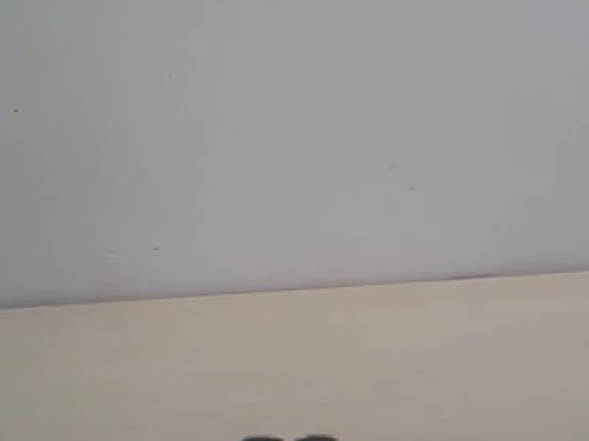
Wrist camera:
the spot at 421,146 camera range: 67 centimetres
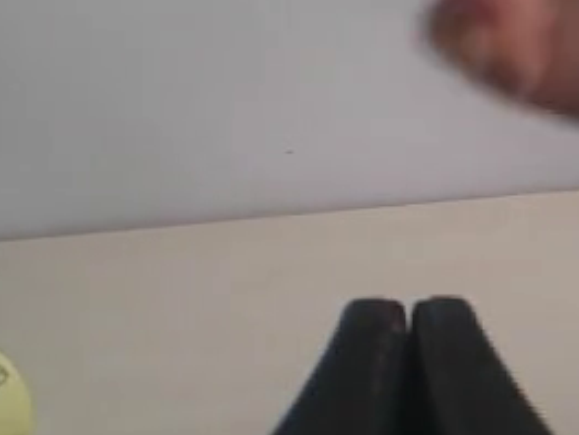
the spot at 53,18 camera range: 69 centimetres
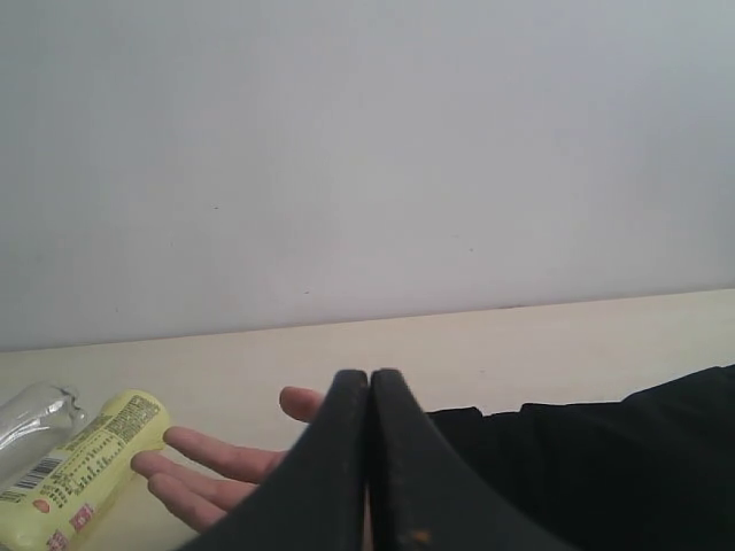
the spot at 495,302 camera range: 71 centimetres
